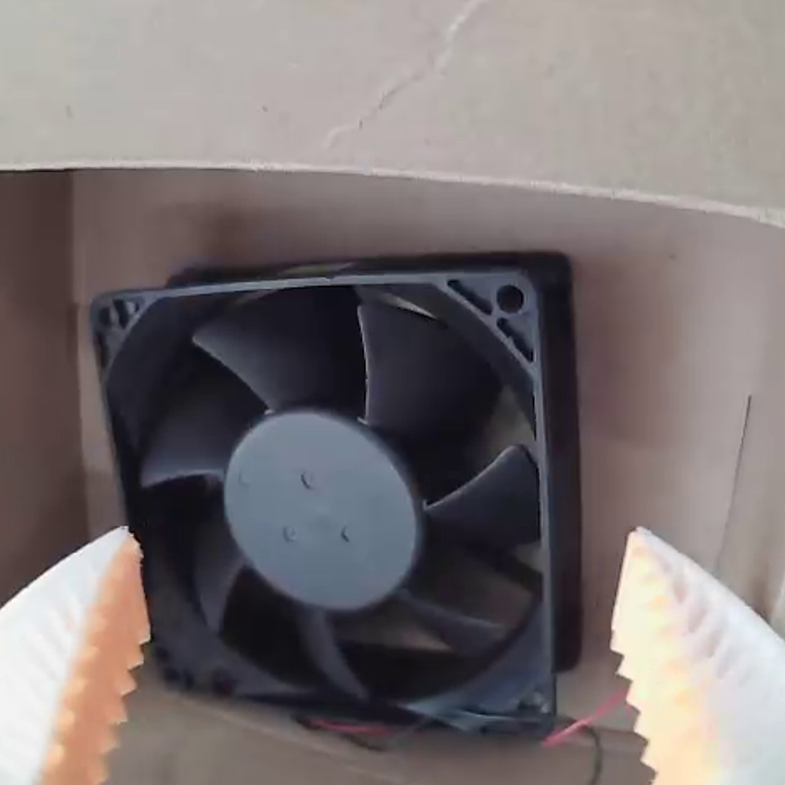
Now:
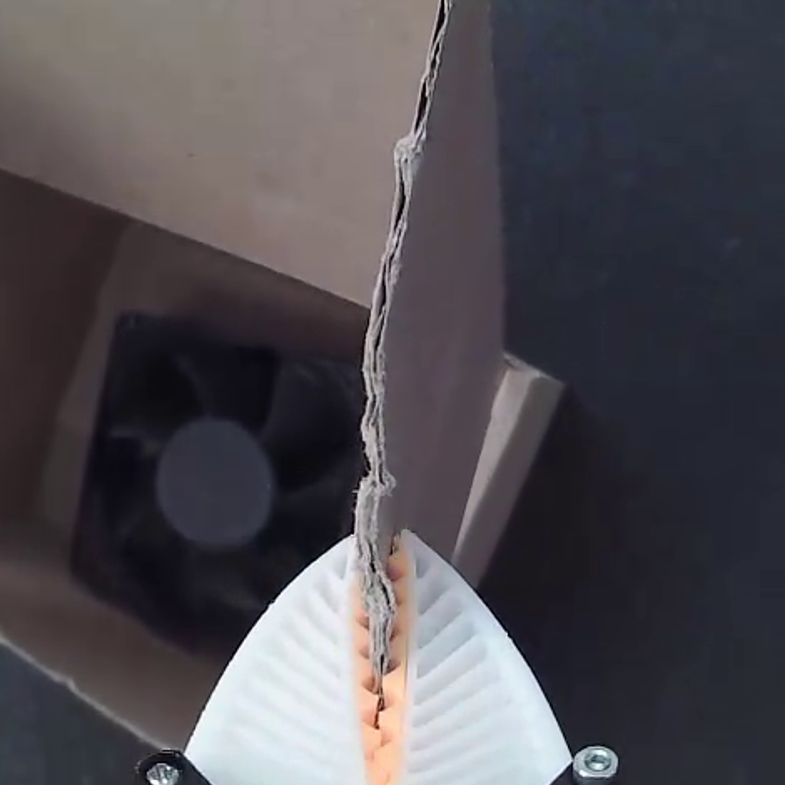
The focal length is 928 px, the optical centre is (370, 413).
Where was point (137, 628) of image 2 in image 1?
[283, 735]
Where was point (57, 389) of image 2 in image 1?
[64, 428]
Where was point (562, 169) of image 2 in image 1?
out of view
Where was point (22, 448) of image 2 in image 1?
[46, 525]
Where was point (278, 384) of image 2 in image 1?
[365, 332]
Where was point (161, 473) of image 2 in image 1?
[237, 519]
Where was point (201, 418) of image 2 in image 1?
[266, 420]
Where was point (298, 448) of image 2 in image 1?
[430, 420]
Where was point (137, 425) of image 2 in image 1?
[179, 455]
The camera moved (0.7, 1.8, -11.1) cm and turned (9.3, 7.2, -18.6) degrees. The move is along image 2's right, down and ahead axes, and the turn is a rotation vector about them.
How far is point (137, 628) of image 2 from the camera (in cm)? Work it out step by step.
In image 1: (283, 735)
Lens distortion: too large to triangulate
Estimated depth ≈ 28.9 cm
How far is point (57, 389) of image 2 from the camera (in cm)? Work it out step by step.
In image 1: (64, 428)
Lens distortion: too large to triangulate
Estimated depth ≈ 32.6 cm
